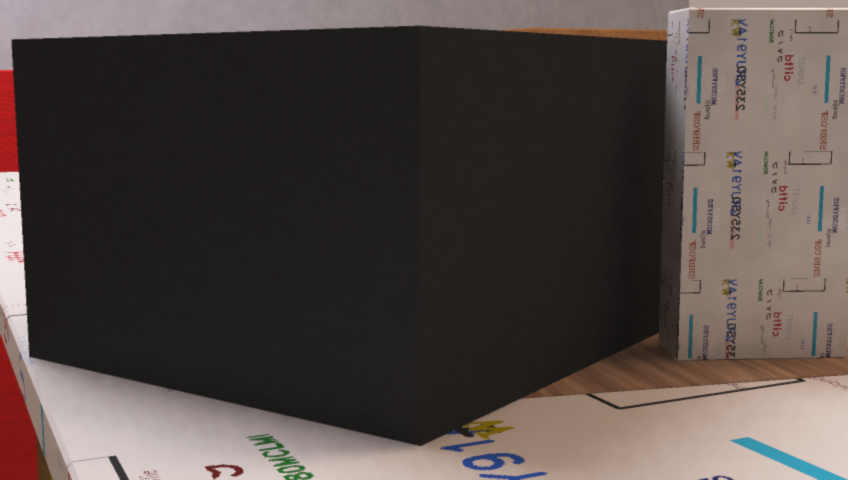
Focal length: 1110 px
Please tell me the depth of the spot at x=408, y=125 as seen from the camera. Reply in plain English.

I'd say 44.0 centimetres.

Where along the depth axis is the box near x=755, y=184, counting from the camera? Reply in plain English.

I'd say 57.8 centimetres.

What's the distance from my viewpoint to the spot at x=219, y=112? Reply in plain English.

49.8 centimetres from the camera.

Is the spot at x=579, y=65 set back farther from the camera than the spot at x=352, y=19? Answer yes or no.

no

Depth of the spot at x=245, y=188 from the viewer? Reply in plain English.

49.5 centimetres or so.

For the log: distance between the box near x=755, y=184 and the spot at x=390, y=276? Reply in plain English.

~22.8 centimetres

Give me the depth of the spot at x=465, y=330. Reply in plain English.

Maybe 47.7 centimetres.

